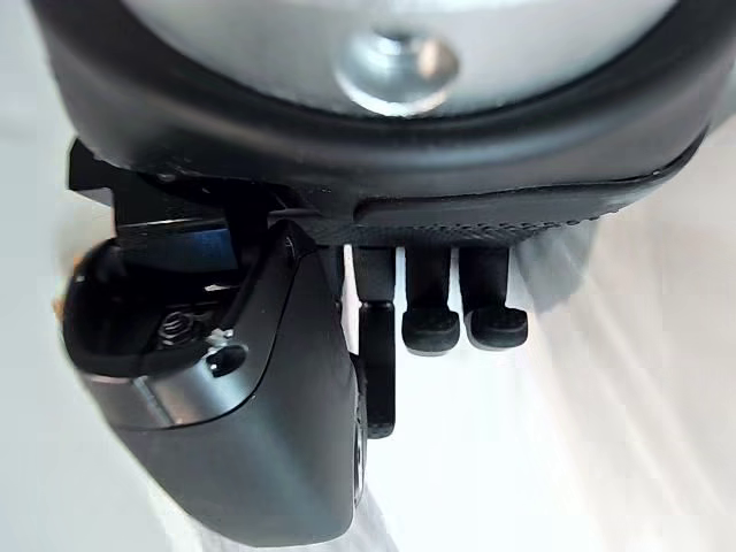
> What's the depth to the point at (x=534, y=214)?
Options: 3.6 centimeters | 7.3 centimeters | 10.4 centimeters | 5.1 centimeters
7.3 centimeters
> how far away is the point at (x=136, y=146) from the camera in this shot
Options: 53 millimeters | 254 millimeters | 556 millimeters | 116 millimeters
53 millimeters
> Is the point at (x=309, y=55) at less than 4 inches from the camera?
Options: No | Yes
Yes
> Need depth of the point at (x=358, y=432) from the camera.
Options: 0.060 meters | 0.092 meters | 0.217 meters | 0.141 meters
0.092 meters
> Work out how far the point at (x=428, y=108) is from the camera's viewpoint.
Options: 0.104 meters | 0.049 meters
0.049 meters
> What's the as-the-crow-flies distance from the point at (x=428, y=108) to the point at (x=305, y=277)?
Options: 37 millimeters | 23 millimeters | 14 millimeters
37 millimeters
